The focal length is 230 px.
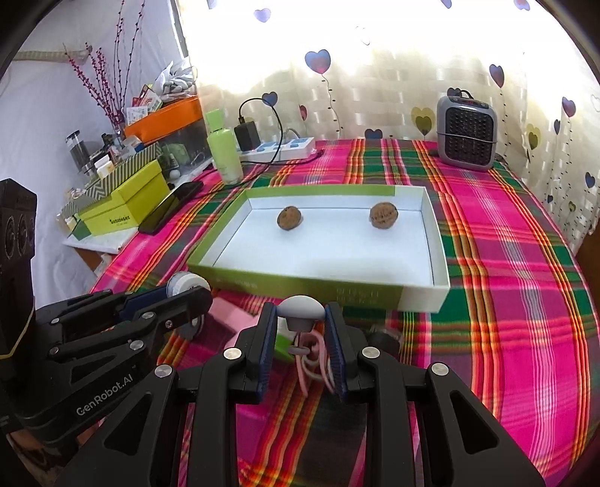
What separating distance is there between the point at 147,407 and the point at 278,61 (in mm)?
662

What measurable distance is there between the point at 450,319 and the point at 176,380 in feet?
0.626

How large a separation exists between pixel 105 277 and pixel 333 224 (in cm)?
39.3

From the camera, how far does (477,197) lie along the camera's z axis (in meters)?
0.258

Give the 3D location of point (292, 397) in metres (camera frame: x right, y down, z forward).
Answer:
(-0.004, 0.105, 0.142)

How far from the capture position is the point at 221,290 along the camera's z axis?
23.0 cm

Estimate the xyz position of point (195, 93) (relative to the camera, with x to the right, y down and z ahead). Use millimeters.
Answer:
(-284, -438, 483)

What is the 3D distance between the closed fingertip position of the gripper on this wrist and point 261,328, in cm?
3.9

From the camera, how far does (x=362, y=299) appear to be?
17.3cm

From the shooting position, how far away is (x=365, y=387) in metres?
0.065

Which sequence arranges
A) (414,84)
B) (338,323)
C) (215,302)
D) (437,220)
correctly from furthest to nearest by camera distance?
(414,84), (437,220), (215,302), (338,323)

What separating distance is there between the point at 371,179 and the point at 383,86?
30.0cm

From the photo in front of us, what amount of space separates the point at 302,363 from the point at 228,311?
7.6 centimetres

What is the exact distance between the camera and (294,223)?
269 mm

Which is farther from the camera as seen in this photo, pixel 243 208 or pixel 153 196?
pixel 153 196

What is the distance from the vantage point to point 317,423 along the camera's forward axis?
12.4 cm

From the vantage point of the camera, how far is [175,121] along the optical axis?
0.479 m

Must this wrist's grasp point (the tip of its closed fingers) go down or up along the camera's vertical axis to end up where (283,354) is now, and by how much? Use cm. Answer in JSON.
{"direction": "down", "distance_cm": 3.6}

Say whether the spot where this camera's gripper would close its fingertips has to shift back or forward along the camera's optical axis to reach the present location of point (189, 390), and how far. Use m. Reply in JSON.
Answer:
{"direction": "back", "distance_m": 0.067}

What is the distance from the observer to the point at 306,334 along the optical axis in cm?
16.0

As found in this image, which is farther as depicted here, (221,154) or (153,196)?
(153,196)

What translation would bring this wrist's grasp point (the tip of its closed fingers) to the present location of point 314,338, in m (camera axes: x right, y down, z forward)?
(0.010, 0.026, 0.029)

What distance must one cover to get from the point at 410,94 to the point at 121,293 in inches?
24.77

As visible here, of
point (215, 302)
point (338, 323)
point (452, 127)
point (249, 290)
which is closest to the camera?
point (338, 323)

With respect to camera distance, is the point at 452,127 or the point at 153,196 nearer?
the point at 452,127

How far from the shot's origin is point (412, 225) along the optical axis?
0.789 ft

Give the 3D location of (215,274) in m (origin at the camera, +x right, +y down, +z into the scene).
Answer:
(-0.079, 0.022, 0.210)
